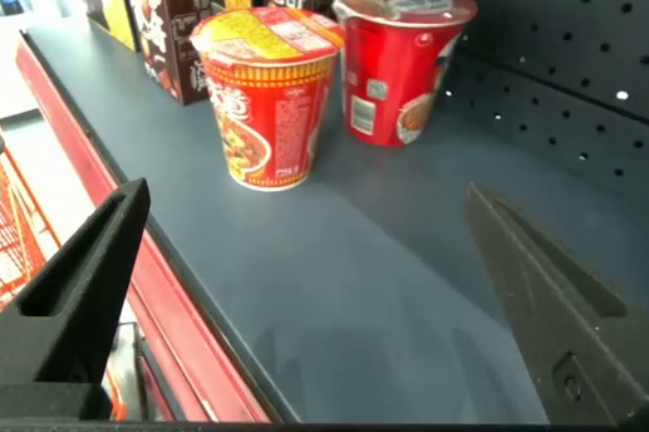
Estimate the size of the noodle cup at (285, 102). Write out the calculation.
True span ~ 12.4 cm
Opposite edges: (258, 8), (306, 174)
Apparent span = sqrt((306 - 258)**2 + (174 - 8)**2) = 173 px
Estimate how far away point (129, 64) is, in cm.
46.9
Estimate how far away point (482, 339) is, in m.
0.231
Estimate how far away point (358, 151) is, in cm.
35.5
